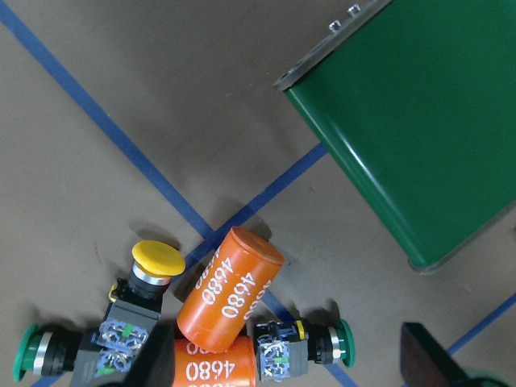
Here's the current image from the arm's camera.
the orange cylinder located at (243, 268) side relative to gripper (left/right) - Left
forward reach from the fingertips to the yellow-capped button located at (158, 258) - 10 centimeters
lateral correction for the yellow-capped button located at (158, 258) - Left
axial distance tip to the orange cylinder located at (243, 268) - 8 centimeters
